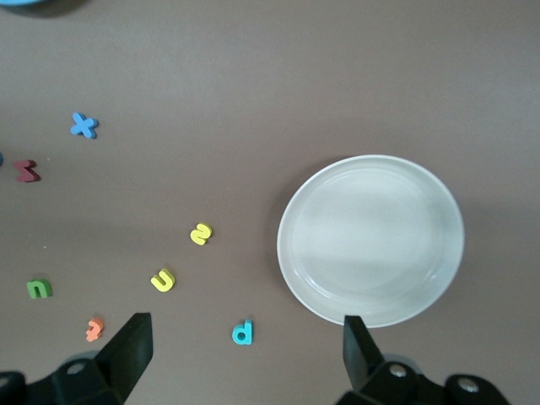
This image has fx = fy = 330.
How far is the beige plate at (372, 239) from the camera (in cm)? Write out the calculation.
Real size ≈ 19.9 cm
Edge pixels: (278, 231), (462, 250)
Size in the image = √((462 - 278)² + (250 - 231)²) = 185 px
Depth = focal length × real size / size in the image = 330 × 19.9 / 185 = 35.5 cm
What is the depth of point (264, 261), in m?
0.394
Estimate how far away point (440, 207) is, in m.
0.349
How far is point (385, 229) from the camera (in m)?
0.370
